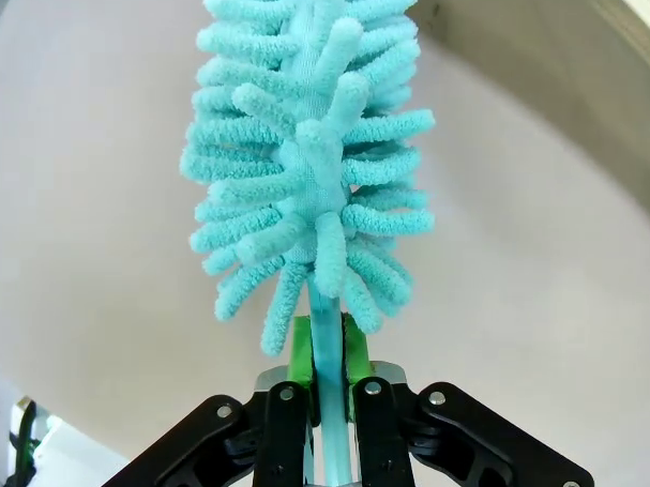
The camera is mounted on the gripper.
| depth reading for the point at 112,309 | 256 mm |
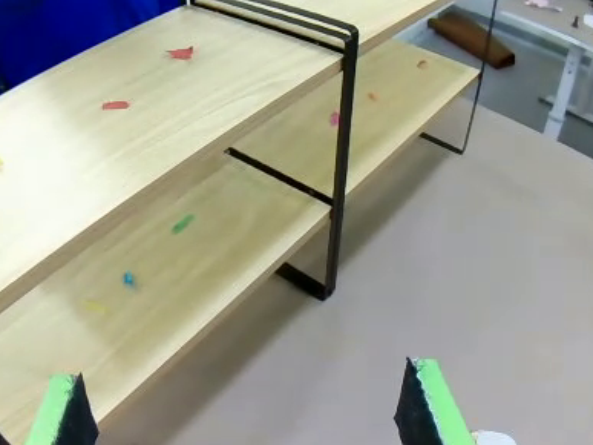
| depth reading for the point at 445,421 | 112 mm |
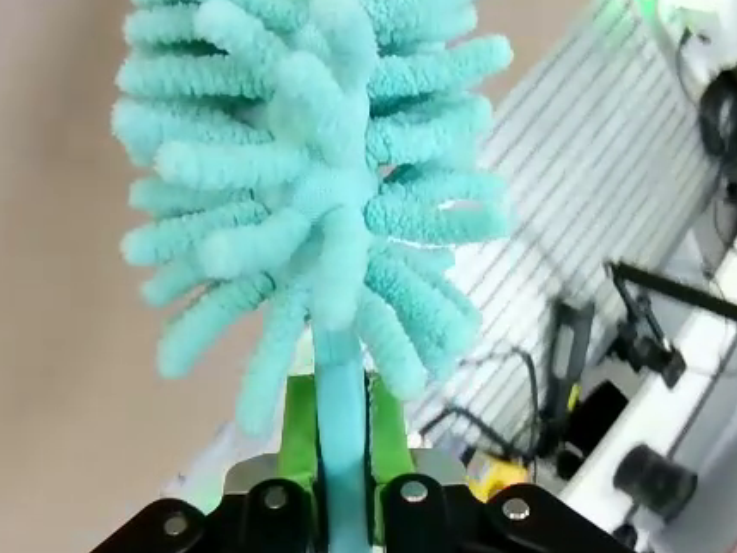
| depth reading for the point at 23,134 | 319 mm |
